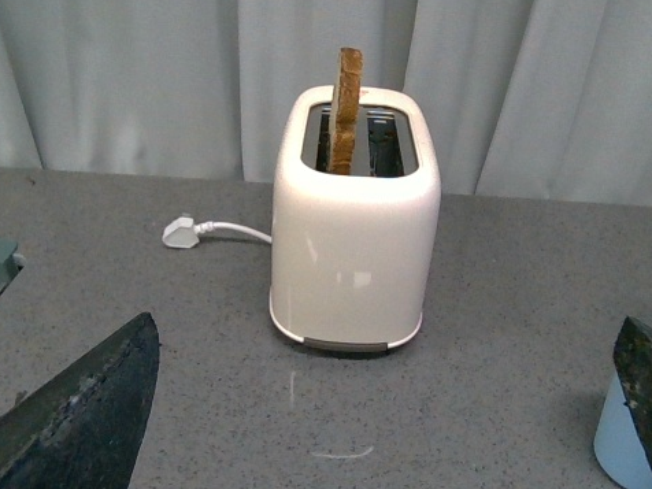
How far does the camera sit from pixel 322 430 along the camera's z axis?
41.6 centimetres

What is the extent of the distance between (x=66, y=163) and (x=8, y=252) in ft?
0.699

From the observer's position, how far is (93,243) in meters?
0.606

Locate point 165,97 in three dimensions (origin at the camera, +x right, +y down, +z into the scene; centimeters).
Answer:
(-20.2, -18.5, 68.6)

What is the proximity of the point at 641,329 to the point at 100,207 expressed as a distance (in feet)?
2.174

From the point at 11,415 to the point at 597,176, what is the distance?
2.486 ft

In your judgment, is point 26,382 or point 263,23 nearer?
point 26,382

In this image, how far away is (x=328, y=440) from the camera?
1.344 ft

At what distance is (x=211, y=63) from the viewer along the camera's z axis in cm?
65.8

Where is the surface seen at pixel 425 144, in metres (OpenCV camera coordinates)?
(0.084, -0.084, 0.458)

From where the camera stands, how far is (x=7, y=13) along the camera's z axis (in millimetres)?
637

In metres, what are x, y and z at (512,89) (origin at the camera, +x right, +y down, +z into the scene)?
(0.219, -0.181, 0.633)

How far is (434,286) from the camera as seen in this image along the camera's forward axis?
1.857 ft

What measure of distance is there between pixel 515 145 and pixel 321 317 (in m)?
0.381

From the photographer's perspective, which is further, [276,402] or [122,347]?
[276,402]

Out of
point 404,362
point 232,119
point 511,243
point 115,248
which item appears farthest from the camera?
point 232,119

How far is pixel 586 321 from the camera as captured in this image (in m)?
0.533

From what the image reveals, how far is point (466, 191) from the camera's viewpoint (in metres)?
0.734

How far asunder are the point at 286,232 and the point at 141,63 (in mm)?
375

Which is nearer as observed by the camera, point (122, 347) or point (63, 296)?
point (122, 347)

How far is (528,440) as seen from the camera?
416 mm

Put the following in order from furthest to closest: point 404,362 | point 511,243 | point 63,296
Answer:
point 511,243 → point 63,296 → point 404,362

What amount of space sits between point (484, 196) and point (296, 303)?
1.261 feet
